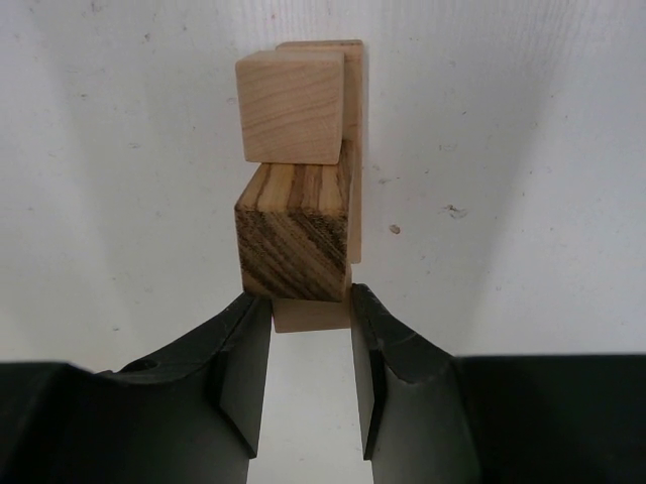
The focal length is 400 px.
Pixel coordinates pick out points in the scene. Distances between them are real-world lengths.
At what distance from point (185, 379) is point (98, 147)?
0.150 m

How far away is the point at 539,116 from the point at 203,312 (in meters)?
0.187

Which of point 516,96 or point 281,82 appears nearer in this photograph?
point 281,82

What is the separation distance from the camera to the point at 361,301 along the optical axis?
4.67 inches

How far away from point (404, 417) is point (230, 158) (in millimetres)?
143

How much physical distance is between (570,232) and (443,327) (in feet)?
0.254

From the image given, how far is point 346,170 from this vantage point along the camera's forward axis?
0.118 metres

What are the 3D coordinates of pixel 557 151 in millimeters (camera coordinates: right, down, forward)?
(94, -39, 159)

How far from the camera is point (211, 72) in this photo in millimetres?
152

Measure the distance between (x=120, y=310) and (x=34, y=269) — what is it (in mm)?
49

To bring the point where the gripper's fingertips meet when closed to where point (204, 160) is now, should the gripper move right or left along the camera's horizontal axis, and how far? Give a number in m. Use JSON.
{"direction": "left", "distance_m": 0.047}

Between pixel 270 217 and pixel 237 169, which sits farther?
pixel 237 169

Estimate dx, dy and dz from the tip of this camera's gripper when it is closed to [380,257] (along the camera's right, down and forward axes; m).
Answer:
(0.032, -0.011, 0.043)

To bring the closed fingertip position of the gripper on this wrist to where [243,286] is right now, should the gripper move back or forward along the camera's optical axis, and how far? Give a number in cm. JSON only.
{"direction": "back", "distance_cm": 3.6}

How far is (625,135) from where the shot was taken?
153 mm

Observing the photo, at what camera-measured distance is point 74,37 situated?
0.489 feet

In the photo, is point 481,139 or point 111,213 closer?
point 481,139

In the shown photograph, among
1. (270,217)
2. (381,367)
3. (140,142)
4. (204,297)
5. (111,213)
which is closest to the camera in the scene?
(381,367)

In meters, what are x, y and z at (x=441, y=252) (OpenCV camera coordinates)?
(0.055, 0.002, 0.188)

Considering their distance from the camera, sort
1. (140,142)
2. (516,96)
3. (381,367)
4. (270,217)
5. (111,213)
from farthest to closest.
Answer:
(111,213), (140,142), (516,96), (270,217), (381,367)

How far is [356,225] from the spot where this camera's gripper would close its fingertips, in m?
0.040

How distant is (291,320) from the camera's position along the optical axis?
0.458ft

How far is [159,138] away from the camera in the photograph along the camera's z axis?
0.168 meters

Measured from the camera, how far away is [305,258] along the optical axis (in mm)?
105

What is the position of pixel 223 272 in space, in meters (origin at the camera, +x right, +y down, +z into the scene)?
(-0.053, 0.013, 0.204)

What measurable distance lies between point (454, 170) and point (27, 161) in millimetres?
191

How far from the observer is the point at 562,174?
16.4 cm
